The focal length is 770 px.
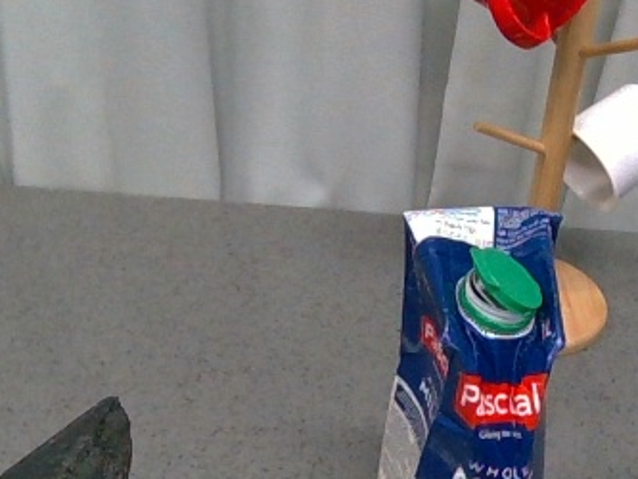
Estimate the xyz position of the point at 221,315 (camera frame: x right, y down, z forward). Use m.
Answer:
(-0.074, 0.058, 0.587)

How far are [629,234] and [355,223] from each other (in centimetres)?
26.0

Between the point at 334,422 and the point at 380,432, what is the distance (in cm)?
3.0

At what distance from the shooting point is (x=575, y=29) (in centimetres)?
47.5

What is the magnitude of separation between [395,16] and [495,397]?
0.431 meters

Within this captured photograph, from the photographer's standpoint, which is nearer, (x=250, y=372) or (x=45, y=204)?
(x=250, y=372)

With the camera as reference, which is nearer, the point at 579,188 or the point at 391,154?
the point at 579,188

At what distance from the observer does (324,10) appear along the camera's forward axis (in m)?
0.646

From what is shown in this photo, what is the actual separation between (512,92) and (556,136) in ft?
0.468

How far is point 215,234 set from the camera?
693 mm

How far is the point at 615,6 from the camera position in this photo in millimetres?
608

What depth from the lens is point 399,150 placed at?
2.282 feet

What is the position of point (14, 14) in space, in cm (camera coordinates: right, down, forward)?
(-25.9, -19.1, 68.3)

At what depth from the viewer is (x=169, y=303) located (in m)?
0.601

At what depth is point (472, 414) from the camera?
27.4 centimetres

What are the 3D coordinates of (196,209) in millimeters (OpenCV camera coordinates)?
(-114, -27, 731)

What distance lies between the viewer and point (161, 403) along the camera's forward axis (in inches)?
19.76

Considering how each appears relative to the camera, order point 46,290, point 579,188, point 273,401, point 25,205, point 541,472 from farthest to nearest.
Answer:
point 25,205 → point 46,290 → point 579,188 → point 273,401 → point 541,472

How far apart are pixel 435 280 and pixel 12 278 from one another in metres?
0.446

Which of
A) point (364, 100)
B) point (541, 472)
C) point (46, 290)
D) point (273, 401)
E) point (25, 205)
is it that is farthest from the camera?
point (25, 205)

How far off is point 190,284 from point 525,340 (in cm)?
38.5

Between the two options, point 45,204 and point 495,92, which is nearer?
point 495,92

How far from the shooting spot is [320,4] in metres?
0.645
